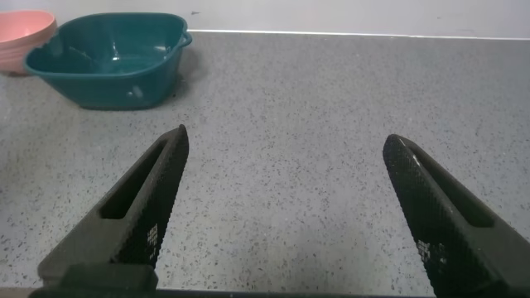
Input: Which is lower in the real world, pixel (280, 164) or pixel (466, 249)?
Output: Pixel (280, 164).
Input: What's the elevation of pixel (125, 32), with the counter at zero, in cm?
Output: 5.1 centimeters.
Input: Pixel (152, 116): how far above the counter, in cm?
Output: 0.0 centimeters.
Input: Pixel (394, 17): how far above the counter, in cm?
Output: 3.9 centimeters.
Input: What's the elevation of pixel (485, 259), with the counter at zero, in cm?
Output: 19.1 centimeters.
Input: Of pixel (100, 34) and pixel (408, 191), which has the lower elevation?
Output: Pixel (100, 34).
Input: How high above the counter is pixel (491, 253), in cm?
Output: 19.1 centimeters.
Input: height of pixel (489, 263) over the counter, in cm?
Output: 19.2 centimeters.
